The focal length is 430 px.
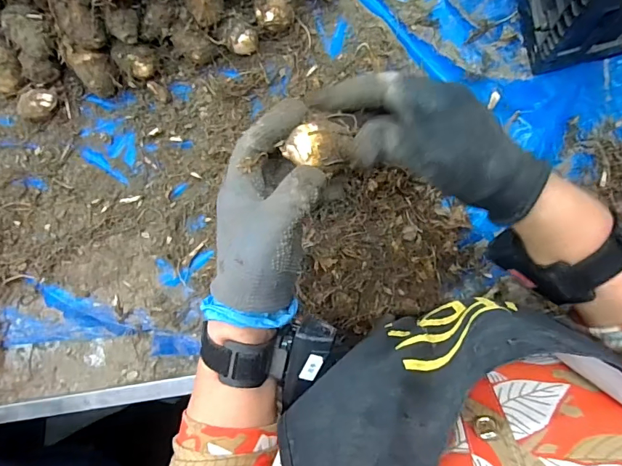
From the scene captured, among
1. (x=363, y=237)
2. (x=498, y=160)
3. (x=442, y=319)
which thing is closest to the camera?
(x=498, y=160)

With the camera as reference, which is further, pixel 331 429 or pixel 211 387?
pixel 211 387

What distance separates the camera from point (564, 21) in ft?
1.202

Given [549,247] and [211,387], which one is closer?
[549,247]

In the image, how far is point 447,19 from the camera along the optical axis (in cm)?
48.8

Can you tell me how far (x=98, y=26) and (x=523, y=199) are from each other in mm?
444

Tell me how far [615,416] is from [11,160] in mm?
632

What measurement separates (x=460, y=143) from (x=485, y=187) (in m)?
0.032

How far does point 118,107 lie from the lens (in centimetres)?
51.5

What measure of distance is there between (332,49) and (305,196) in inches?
11.19

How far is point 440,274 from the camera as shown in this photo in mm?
468

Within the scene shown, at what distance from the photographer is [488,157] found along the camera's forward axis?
269 mm

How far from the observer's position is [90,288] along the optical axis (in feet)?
1.679

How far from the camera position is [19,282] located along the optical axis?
51.9 centimetres

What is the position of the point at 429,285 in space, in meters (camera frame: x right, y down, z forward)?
(0.127, 0.057, 0.466)

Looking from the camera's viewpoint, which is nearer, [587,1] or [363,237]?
[587,1]

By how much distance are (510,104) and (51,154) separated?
0.536m

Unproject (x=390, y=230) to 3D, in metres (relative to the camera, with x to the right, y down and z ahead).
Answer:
(0.083, -0.003, 0.454)

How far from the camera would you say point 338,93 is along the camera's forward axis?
28.9 centimetres

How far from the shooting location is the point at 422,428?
0.228 m

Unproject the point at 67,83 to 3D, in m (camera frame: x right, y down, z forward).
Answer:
(-0.287, -0.176, 0.510)

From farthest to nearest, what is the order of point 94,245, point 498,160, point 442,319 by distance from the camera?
point 94,245
point 442,319
point 498,160

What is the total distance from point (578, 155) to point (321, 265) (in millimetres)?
307
